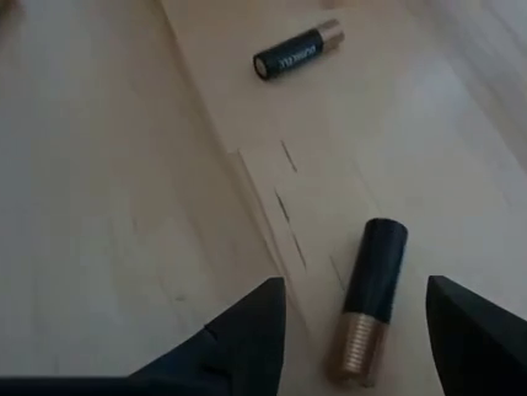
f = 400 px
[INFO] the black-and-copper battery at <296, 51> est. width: 12 millimeters
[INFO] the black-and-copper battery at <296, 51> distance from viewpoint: 163 millimeters
